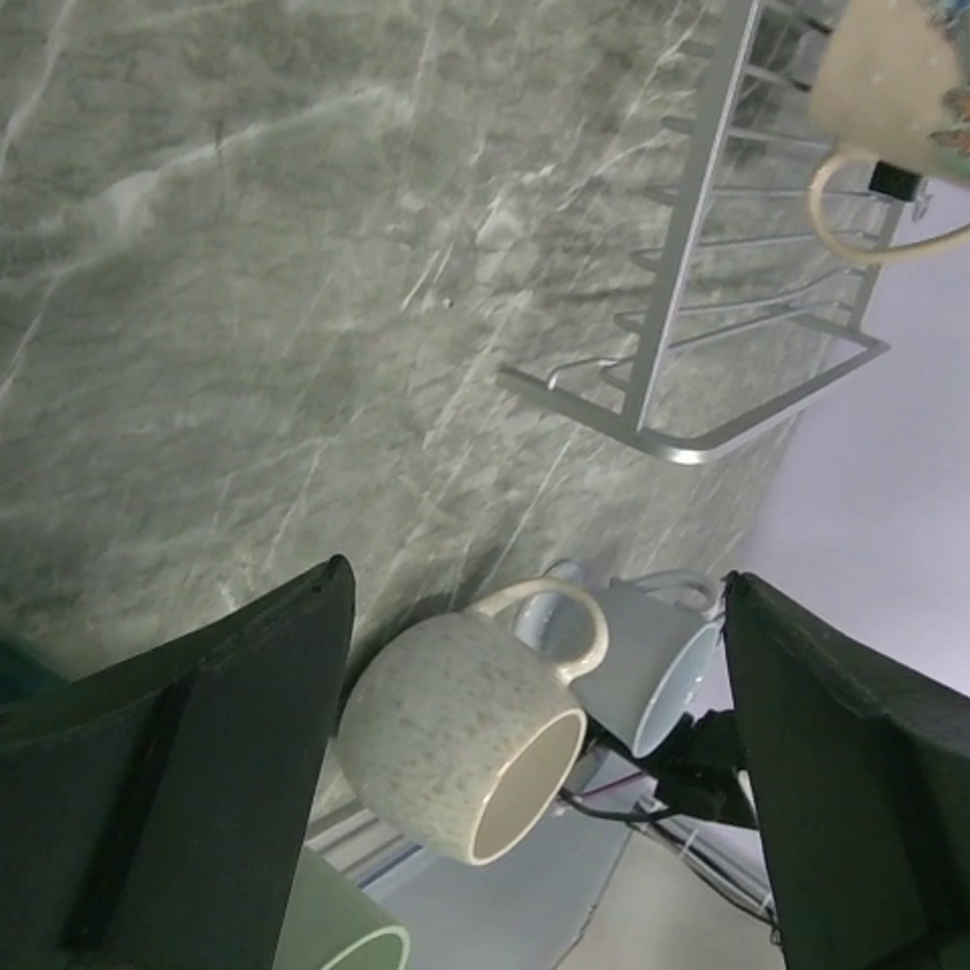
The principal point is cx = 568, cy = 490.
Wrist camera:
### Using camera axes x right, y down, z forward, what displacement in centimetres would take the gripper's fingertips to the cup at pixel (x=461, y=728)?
[-3.6, 7.6, 16.0]

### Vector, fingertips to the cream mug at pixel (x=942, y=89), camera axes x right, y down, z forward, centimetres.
[15.3, -17.5, 15.8]

